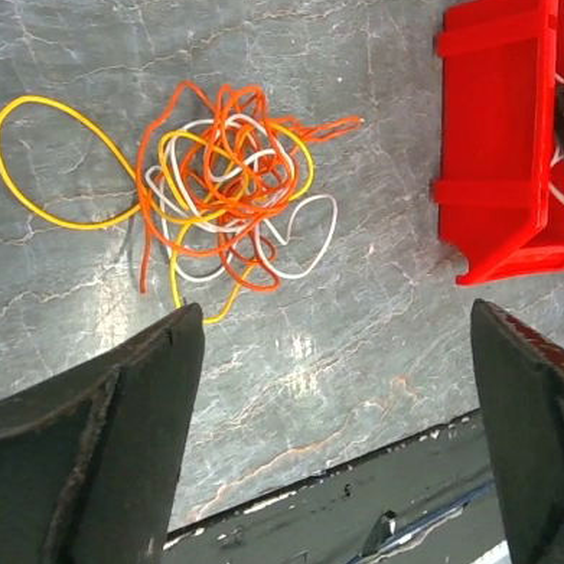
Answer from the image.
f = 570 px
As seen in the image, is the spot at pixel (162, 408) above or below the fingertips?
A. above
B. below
B
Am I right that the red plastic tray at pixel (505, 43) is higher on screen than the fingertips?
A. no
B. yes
B
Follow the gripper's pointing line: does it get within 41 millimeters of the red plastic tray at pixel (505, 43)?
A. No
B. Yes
A
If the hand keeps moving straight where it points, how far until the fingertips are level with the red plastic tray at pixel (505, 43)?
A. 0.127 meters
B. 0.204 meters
B
